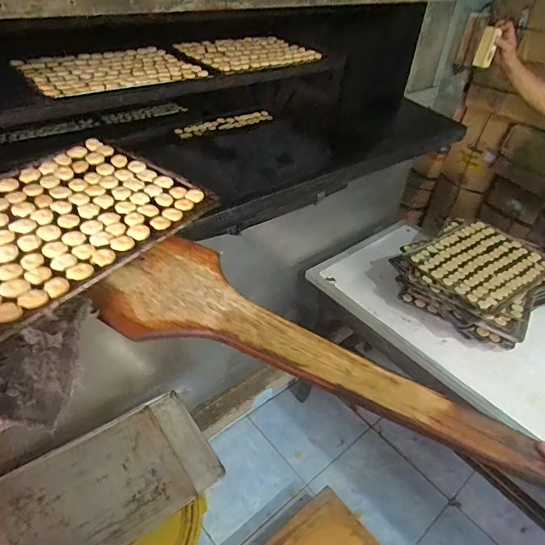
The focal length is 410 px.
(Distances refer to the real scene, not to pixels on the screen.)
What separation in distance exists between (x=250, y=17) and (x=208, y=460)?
1526 millimetres

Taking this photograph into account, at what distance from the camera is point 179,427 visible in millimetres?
1253

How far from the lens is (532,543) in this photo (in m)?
1.517

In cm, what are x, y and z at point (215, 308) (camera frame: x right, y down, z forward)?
(-7.9, 5.0, 57.7)

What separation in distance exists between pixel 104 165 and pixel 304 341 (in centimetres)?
52.7

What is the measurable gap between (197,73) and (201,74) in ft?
0.049

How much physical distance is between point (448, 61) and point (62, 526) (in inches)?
72.72

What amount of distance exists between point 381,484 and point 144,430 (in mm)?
1047

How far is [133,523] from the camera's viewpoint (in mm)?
1040

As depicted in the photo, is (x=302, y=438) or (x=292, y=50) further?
(x=302, y=438)

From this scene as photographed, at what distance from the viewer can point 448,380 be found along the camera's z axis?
47.74 inches

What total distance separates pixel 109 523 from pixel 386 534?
3.550 ft

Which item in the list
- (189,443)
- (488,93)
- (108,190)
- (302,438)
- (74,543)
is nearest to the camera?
(108,190)

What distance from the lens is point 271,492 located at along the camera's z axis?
5.350ft

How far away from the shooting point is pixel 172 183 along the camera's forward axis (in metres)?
0.771

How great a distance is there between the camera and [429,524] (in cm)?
162.3

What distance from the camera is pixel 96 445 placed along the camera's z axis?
1.172 m

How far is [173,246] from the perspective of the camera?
2.157 feet

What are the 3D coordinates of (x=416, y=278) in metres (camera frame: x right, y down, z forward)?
(0.458, 0.019, 1.315)

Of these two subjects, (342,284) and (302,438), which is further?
(302,438)

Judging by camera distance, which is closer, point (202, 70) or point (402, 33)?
point (202, 70)

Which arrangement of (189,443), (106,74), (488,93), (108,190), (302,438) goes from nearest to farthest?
(108,190) → (106,74) → (189,443) → (302,438) → (488,93)

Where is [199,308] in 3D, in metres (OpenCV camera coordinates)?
(-0.101, 0.051, 0.575)
